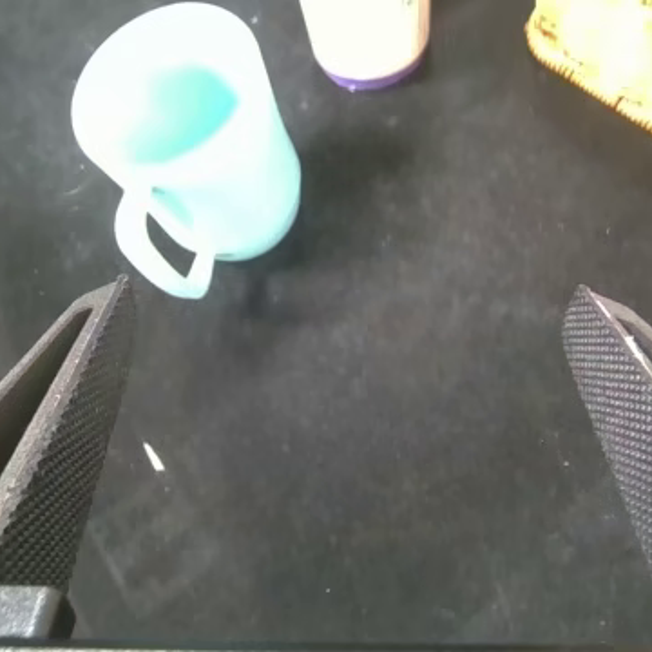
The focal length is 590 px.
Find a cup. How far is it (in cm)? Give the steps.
Position in the image: (178, 127)
Edges: (113, 178), (277, 114)
Size in the image = √((277 − 113)² + (178 − 114)²) = 176 px
Physical size ≈ 7.1 cm
Distance = focal length × physical size ÷ size in the image = 590 × 7.1 ÷ 176 = 23.8 cm
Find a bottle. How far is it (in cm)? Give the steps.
Position in the image: (368, 33)
Edges: (312, 46), (424, 46)
Size in the image = 424 − 312 = 112 px
Physical size ≈ 5.8 cm
Distance = focal length × physical size ÷ size in the image = 590 × 5.8 ÷ 112 = 30.6 cm
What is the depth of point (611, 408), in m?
0.103
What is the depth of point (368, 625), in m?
0.233
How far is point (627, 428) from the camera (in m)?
0.097
